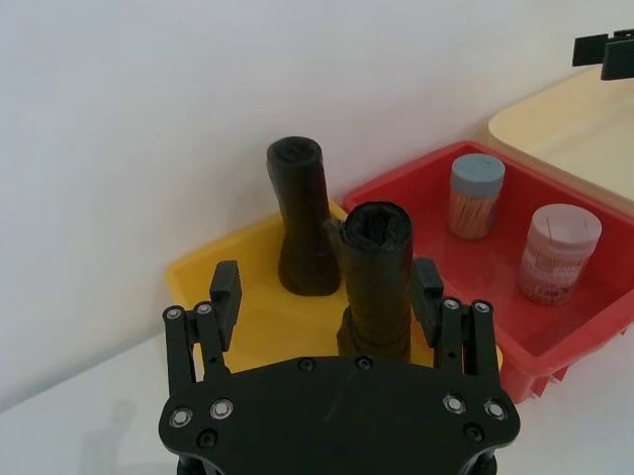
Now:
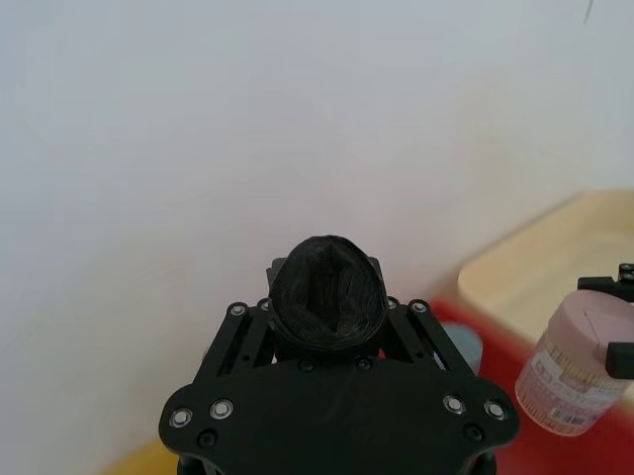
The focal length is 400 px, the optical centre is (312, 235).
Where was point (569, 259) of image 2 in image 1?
[600, 121]
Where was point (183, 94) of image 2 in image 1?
out of view
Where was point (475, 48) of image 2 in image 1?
out of view
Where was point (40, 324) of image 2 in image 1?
[147, 109]
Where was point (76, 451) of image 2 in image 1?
[171, 228]
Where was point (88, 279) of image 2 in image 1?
[180, 74]
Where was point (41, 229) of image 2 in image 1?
[147, 23]
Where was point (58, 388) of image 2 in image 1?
[159, 168]
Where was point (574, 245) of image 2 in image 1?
[608, 108]
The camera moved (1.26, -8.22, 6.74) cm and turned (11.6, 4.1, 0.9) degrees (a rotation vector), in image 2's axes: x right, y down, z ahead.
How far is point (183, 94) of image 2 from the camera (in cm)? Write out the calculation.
Match in image 1: out of view, so can't triangulate
Estimated depth ~ 22.8 cm
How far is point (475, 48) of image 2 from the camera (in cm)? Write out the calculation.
Match in image 1: out of view, so can't triangulate
Estimated depth ~ 35.8 cm
